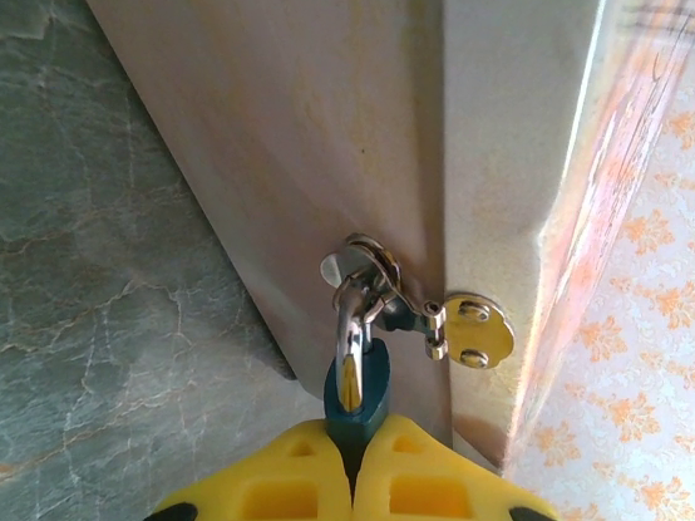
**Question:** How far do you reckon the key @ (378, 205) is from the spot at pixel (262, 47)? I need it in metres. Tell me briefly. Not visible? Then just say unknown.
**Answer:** unknown

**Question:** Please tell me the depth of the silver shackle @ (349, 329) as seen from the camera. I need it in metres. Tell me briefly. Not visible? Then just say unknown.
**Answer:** Roughly 0.079 m from the viewpoint.

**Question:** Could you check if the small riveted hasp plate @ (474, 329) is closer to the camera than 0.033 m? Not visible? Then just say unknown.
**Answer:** No

